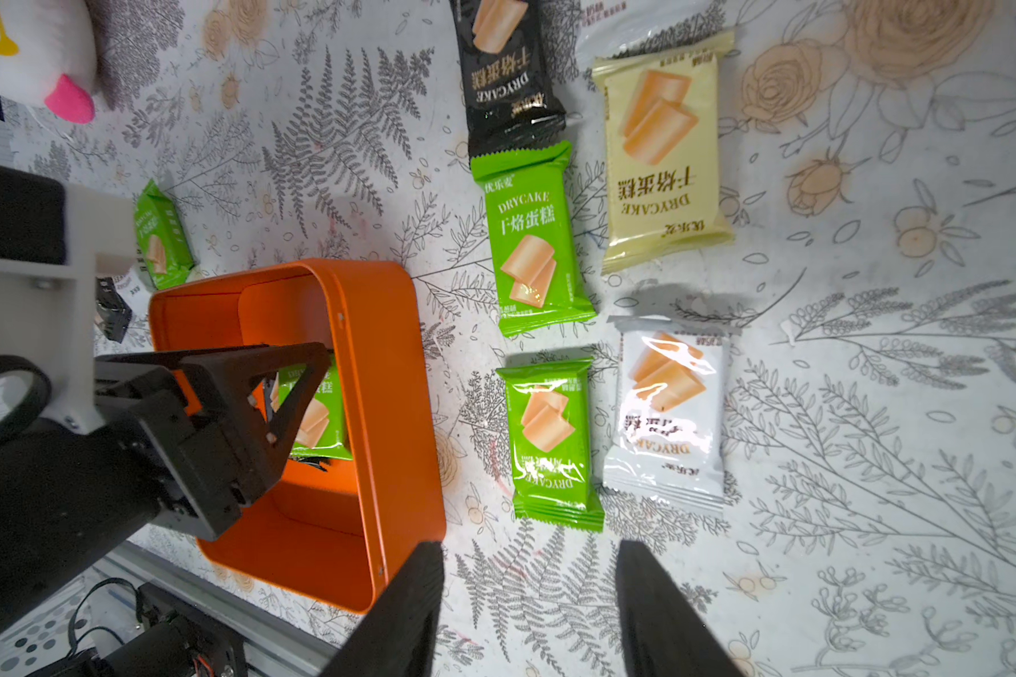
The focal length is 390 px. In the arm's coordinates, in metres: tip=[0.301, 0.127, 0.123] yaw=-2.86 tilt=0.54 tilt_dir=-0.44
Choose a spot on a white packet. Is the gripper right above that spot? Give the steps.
White packet: pixel (670, 410)
Where the gripper would land: (614, 436)
Gap right in the picture ≈ 0.024 m
Gap up in the picture ≈ 0.015 m
Picture right, in the arm's axes = (cos(yaw), sin(yaw)) = (cos(-2.86), sin(-2.86)) = (-0.961, -0.278)
Picture up, in the arm's axes = (-sin(yaw), cos(yaw)) = (0.278, -0.961)
Move = gap right * picture right + gap up * picture up = 0.024 * (-0.961, -0.278) + 0.015 * (0.278, -0.961) = (-0.019, -0.021) m
Goal = tip + move = (0.301, 0.127) + (-0.019, -0.021) = (0.282, 0.106) m
Length of the move = sqrt((-0.019)^2 + (-0.021)^2) = 0.028 m
Lined up (within 0.02 m)? 0.028 >= 0.02, so no
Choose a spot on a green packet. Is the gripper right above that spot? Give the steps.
Green packet: pixel (550, 438)
Where the gripper would land: (614, 436)
Gap right in the picture ≈ -0.032 m
Gap up in the picture ≈ -0.006 m
Picture right, in the arm's axes = (cos(yaw), sin(yaw)) = (cos(-2.86), sin(-2.86)) = (-0.961, -0.278)
Picture up, in the arm's axes = (-sin(yaw), cos(yaw)) = (0.278, -0.961)
Move = gap right * picture right + gap up * picture up = -0.032 * (-0.961, -0.278) + (-0.006) * (0.278, -0.961) = (0.029, 0.015) m
Goal = tip + move = (0.301, 0.127) + (0.029, 0.015) = (0.330, 0.142) m
Length of the move = sqrt(0.029^2 + 0.015^2) = 0.033 m
Lined up (within 0.02 m)? 0.033 >= 0.02, so no
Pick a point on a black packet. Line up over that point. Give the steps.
Black packet: pixel (507, 64)
Where the gripper would land: (614, 436)
Gap right in the picture ≈ -0.051 m
Gap up in the picture ≈ 0.157 m
Picture right, in the arm's axes = (cos(yaw), sin(yaw)) = (cos(-2.86), sin(-2.86)) = (-0.961, -0.278)
Picture up, in the arm's axes = (-sin(yaw), cos(yaw)) = (0.278, -0.961)
Move = gap right * picture right + gap up * picture up = -0.051 * (-0.961, -0.278) + 0.157 * (0.278, -0.961) = (0.093, -0.137) m
Goal = tip + move = (0.301, 0.127) + (0.093, -0.137) = (0.394, -0.010) m
Length of the move = sqrt(0.093^2 + (-0.137)^2) = 0.166 m
Lined up before the move (within 0.02 m)? 0.166 >= 0.02, so no
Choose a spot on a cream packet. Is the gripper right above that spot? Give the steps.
Cream packet: pixel (661, 155)
Where the gripper would land: (614, 436)
Gap right in the picture ≈ 0.017 m
Gap up in the picture ≈ 0.113 m
Picture right, in the arm's axes = (cos(yaw), sin(yaw)) = (cos(-2.86), sin(-2.86)) = (-0.961, -0.278)
Picture up, in the arm's axes = (-sin(yaw), cos(yaw)) = (0.278, -0.961)
Move = gap right * picture right + gap up * picture up = 0.017 * (-0.961, -0.278) + 0.113 * (0.278, -0.961) = (0.015, -0.113) m
Goal = tip + move = (0.301, 0.127) + (0.015, -0.113) = (0.316, 0.014) m
Length of the move = sqrt(0.015^2 + (-0.113)^2) = 0.114 m
Lined up (within 0.02 m)? 0.114 >= 0.02, so no
